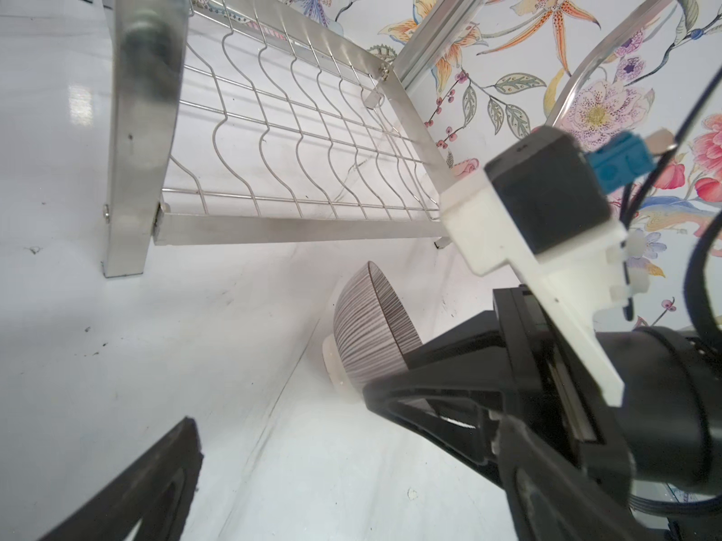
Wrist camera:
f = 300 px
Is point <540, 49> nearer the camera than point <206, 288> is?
No
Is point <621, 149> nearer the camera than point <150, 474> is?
No
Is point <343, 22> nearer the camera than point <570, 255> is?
No
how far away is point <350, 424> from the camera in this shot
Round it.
24 cm
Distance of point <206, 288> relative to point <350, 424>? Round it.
15 cm
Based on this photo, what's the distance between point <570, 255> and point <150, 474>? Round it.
13 cm
